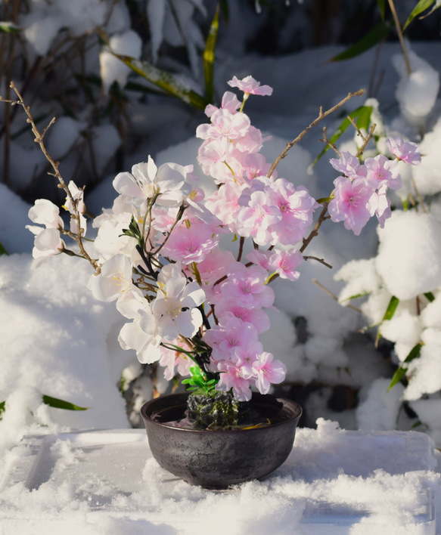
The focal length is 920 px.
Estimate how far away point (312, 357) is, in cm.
129.5
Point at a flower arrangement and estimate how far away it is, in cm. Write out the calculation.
Pixel: (192, 233)
Edge pixels: (101, 300), (410, 143)
Size in pixels = sqrt((410 - 101)**2 + (300 - 143)**2) = 347 px
Actual size ~ 28.9 cm
Distance = focal length * actual size / size in pixels = 920 * 28.9 / 347 = 76.6 cm
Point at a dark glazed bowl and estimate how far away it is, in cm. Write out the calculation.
Pixel: (219, 444)
Edge pixels: (150, 444), (292, 443)
Size in pixels = sqrt((292 - 150)**2 + (444 - 443)**2) = 142 px
Actual size ~ 12.2 cm
Distance = focal length * actual size / size in pixels = 920 * 12.2 / 142 = 79.0 cm
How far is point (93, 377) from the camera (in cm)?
108.0
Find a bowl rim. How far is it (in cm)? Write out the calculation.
Pixel: (211, 431)
Edge pixels: (141, 413), (302, 413)
Size in pixels = 302 - 141 = 161 px
Actual size ~ 14.7 cm
Distance = focal length * actual size / size in pixels = 920 * 14.7 / 161 = 84.0 cm
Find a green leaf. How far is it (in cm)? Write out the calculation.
Pixel: (210, 56)
Edge pixels: (208, 100), (218, 4)
Size in pixels = sqrt((218 - 208)**2 + (100 - 4)**2) = 97 px
Actual size ~ 12.8 cm
Distance = focal length * actual size / size in pixels = 920 * 12.8 / 97 = 121.4 cm
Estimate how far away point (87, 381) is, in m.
1.072
